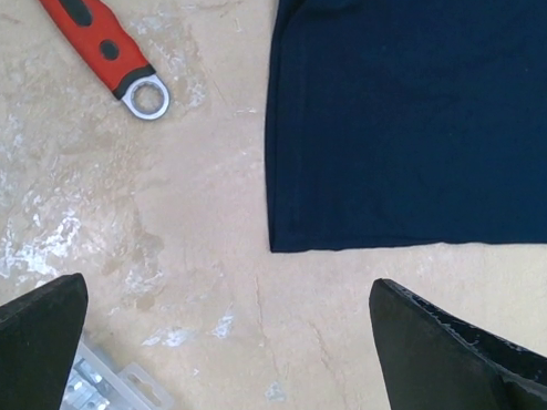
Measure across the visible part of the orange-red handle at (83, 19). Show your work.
Real span ~ 3.4 cm
Endpoints: (64, 34), (104, 4)
Span in the image = sqrt((104 - 64)**2 + (34 - 4)**2) = 50 px
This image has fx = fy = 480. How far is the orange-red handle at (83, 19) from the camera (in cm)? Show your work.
Distance from the camera = focal length * real span / span in the image = 480 * 3.4 / 50 = 32.6 cm
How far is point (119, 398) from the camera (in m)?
0.328
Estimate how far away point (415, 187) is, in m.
0.385
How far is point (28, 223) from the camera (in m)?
0.338
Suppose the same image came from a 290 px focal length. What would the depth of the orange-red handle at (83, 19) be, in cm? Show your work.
Distance from the camera = focal length * real span / span in the image = 290 * 3.4 / 50 = 19.7 cm
